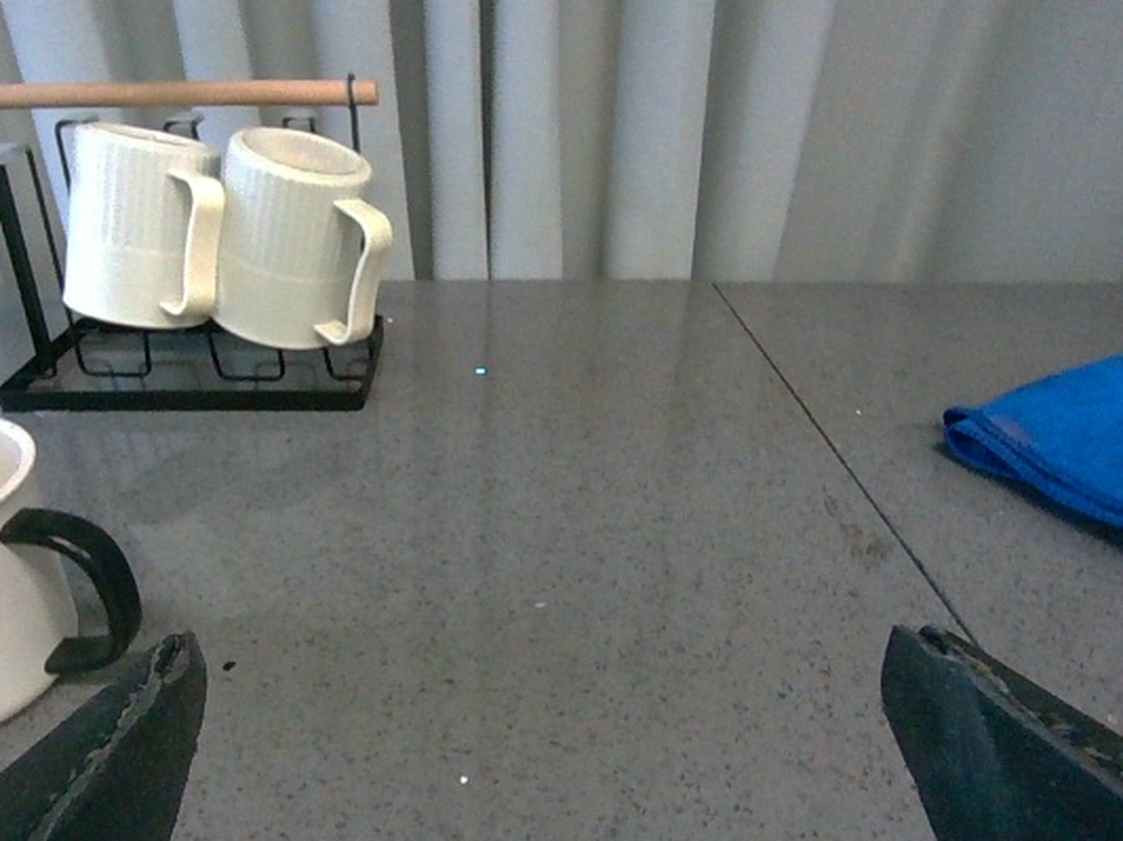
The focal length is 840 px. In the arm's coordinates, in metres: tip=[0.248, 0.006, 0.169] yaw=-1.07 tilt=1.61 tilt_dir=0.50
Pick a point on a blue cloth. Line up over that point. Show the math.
Blue cloth: pixel (1050, 437)
Spot straight below the gripper: below the picture
Offset right in the picture ≈ 0.278 m
Offset up in the picture ≈ 0.285 m
Picture right, in the arm's axes = (cos(yaw), sin(yaw)) = (cos(-1.07), sin(-1.07)) = (0.480, -0.877)
Picture up, in the arm's axes = (-sin(yaw), cos(yaw)) = (0.877, 0.480)
Move = offset right × picture right + offset up × picture up = 0.278 × (0.480, -0.877) + 0.285 × (0.877, 0.480) = (0.383, -0.107) m
New position = tip + move = (0.248, 0.006) + (0.383, -0.107) = (0.631, -0.101) m
Distance to move = √(0.383² + (-0.107)²) = 0.398 m
Already lined up (within 0.02 m)? 0.398 ≥ 0.02, so no
